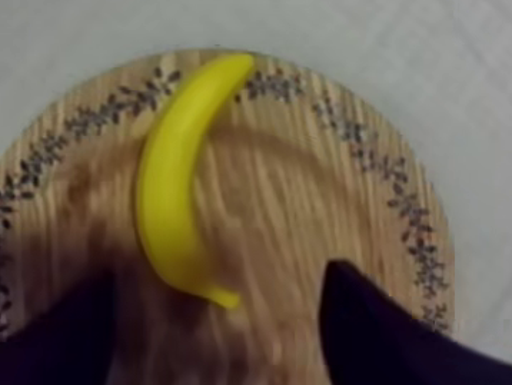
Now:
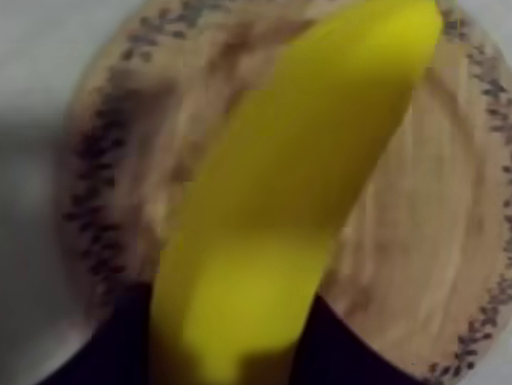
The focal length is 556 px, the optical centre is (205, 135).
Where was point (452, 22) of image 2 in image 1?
[284, 80]
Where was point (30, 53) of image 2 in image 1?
out of view
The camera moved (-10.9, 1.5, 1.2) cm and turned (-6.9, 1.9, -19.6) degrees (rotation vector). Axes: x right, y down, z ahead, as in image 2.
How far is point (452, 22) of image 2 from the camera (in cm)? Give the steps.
In image 1: (284, 80)
Lens distortion: too large to triangulate
Depth: about 33.7 cm
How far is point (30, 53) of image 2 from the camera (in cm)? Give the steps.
In image 1: out of view, so can't triangulate
Depth: about 32.8 cm
